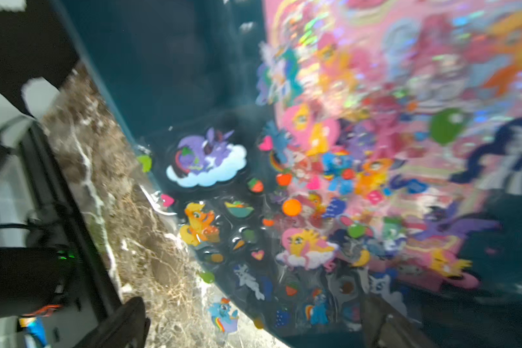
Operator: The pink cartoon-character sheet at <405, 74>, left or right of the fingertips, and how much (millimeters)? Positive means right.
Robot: 56
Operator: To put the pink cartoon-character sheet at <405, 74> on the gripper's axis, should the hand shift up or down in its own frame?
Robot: up
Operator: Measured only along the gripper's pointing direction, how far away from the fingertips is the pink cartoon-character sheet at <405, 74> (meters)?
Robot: 0.026
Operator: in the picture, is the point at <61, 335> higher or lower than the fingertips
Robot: lower
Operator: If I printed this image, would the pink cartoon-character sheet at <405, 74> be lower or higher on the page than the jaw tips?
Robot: higher
